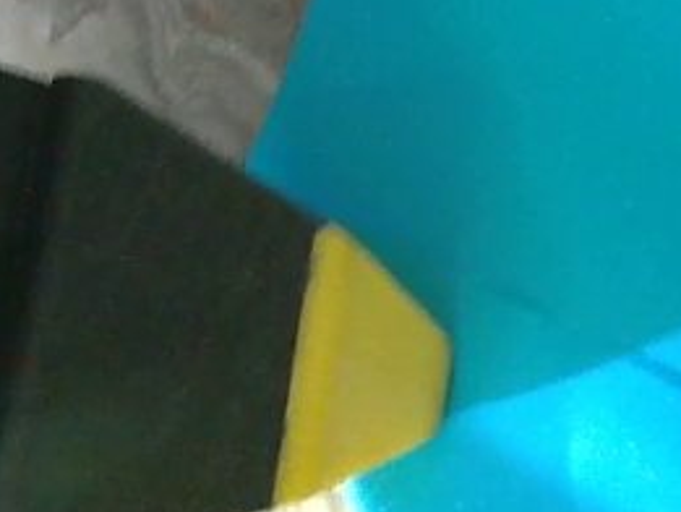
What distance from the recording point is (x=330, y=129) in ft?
0.56

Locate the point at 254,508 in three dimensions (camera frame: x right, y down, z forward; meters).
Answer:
(-0.010, 0.030, 0.121)

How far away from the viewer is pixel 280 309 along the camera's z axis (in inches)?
4.90

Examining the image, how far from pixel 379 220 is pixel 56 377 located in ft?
0.21

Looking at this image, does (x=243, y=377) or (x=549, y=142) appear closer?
(x=243, y=377)

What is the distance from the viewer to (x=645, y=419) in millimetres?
137

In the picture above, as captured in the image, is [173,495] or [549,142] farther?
[549,142]

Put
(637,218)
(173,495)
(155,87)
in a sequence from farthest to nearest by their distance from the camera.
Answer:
1. (155,87)
2. (637,218)
3. (173,495)

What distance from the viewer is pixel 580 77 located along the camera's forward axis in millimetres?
146

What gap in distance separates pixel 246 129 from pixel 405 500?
0.07 m

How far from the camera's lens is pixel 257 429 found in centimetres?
12.2

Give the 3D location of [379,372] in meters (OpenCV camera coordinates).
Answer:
(0.005, 0.016, 0.137)

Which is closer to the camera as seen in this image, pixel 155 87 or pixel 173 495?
pixel 173 495

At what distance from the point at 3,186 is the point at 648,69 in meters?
0.09

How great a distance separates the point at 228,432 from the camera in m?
0.12

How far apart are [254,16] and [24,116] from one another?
0.229 feet

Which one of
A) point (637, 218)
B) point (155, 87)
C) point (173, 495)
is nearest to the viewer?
point (173, 495)

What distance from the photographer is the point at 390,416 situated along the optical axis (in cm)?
14.0

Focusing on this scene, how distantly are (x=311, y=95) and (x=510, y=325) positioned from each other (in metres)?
0.05

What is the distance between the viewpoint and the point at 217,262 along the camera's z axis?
4.81 inches

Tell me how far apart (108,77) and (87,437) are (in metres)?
0.11

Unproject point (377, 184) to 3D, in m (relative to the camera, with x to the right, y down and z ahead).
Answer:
(0.006, -0.012, 0.166)

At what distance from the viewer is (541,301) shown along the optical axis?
0.15 meters
